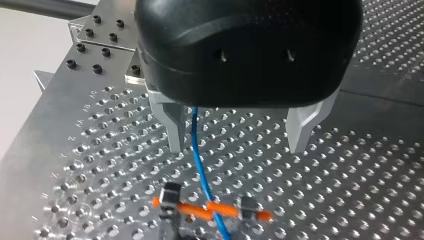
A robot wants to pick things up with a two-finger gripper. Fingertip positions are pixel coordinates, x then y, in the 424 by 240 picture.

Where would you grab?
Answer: [[184, 187], [214, 183]]

